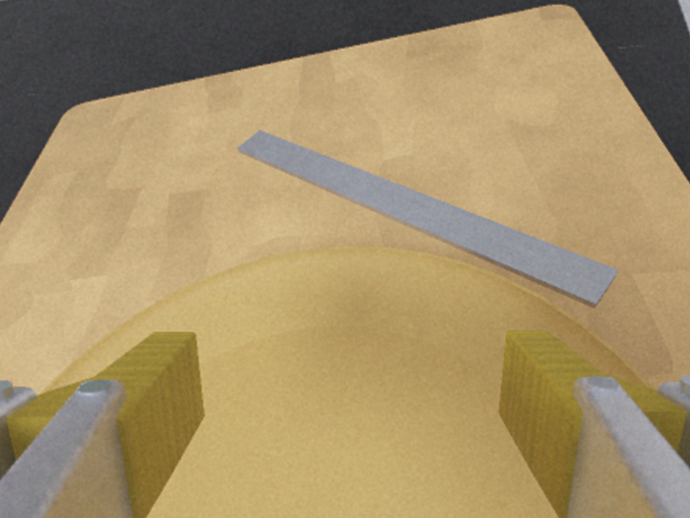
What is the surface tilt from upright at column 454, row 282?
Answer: 60 deg
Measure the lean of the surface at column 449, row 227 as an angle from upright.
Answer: 90 deg
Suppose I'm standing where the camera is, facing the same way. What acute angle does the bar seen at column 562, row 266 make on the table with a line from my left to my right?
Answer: 41 deg
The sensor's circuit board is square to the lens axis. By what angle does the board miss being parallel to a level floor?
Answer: 44 deg
